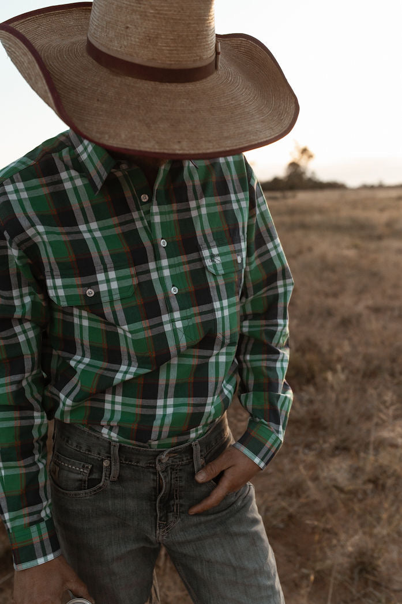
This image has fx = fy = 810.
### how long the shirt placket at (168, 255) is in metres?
0.32

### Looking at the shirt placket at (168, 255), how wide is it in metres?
0.04

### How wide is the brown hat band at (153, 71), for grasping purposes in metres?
0.02

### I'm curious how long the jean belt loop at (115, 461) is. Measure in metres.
0.07

